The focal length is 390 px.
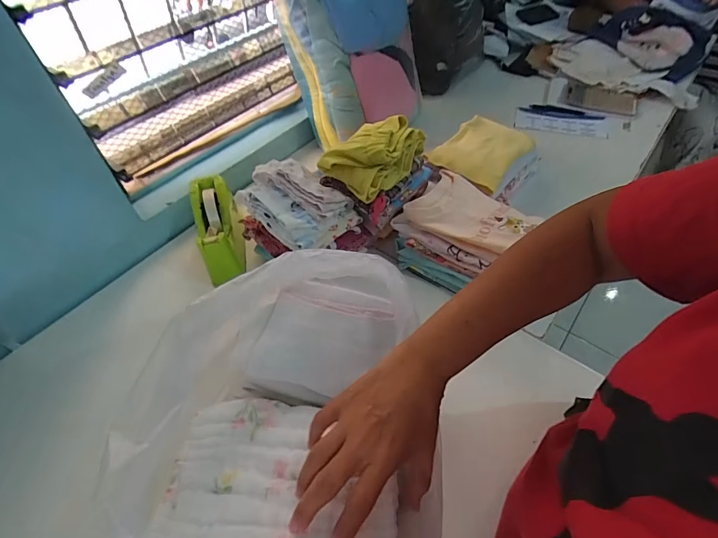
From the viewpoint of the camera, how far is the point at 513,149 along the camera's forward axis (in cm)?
76.6

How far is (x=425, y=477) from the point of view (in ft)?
1.023

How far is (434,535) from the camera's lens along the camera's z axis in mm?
309

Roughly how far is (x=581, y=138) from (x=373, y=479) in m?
0.958

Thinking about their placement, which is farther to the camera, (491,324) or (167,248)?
(167,248)

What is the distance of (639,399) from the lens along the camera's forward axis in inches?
9.29

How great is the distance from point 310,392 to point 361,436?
11.1 cm

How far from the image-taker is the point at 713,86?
1263mm

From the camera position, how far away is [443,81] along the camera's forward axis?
102.8 cm

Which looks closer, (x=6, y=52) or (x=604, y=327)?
(x=6, y=52)

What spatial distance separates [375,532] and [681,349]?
248mm

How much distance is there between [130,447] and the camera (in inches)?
10.81

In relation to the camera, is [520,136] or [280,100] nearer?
[520,136]

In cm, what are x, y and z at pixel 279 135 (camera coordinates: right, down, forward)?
(-18.6, -31.3, 90.7)

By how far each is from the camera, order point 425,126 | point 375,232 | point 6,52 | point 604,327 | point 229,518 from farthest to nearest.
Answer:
point 425,126 > point 375,232 > point 604,327 > point 6,52 > point 229,518

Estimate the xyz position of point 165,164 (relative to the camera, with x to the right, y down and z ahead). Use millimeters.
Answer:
(-413, -222, 826)

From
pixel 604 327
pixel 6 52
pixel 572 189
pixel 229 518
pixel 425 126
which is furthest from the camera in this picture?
pixel 425 126

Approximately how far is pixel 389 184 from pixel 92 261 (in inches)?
20.75

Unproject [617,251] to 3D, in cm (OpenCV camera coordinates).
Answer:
(19.3, -1.3, 28.9)

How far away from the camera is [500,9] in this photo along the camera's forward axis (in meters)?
1.194

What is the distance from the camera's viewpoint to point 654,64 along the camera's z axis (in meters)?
1.030

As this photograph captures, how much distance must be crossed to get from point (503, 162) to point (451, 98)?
42.2cm

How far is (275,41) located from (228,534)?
1.097 m
